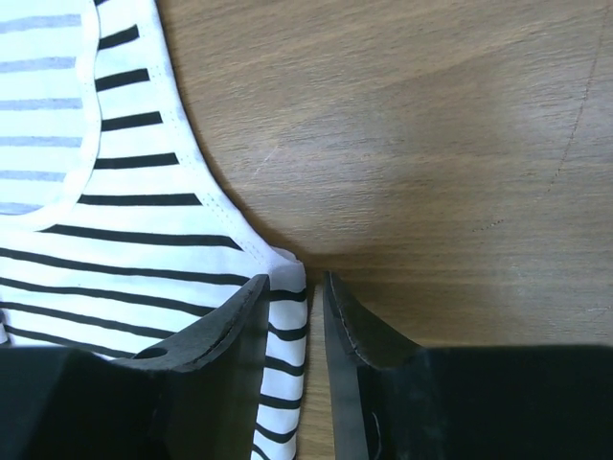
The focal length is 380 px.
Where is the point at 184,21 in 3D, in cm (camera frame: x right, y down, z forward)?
(-4.9, -8.4, 14.8)

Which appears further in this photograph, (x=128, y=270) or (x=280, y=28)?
(x=128, y=270)

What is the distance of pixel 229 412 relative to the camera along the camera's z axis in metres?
0.076

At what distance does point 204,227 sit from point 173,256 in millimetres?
24

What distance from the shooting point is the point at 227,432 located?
7.5cm

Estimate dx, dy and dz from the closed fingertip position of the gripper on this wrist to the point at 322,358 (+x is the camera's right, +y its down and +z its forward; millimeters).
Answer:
(11, 36, 16)

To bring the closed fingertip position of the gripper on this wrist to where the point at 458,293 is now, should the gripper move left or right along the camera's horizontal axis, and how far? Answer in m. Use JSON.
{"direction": "right", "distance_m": 0.060}

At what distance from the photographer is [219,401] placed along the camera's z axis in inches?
2.69

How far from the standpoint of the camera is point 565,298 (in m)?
0.126

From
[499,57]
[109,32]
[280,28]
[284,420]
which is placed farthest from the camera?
[284,420]

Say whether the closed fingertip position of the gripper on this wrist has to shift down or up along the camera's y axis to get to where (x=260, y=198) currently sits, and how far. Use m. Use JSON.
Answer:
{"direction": "up", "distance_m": 0.033}

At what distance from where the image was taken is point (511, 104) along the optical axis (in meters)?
0.117

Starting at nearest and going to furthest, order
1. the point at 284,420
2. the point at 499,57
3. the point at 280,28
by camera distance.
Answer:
the point at 499,57, the point at 280,28, the point at 284,420

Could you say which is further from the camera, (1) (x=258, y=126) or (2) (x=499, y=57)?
(1) (x=258, y=126)

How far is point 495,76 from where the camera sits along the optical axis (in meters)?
0.117

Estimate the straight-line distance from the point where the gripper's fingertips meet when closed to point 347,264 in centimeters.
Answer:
2.2

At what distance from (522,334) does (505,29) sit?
0.101 metres

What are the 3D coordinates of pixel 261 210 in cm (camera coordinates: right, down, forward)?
(-2.0, -0.9, 15.8)

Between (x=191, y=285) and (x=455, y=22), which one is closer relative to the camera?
(x=455, y=22)

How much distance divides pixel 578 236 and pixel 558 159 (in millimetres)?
26

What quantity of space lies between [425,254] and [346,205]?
0.034 metres

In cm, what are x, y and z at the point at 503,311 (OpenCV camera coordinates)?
(7.0, 2.8, 13.4)

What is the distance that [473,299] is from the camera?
0.448 feet

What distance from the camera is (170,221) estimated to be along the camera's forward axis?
17.3 centimetres

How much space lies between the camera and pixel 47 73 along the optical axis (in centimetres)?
17.6

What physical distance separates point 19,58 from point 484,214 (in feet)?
0.715
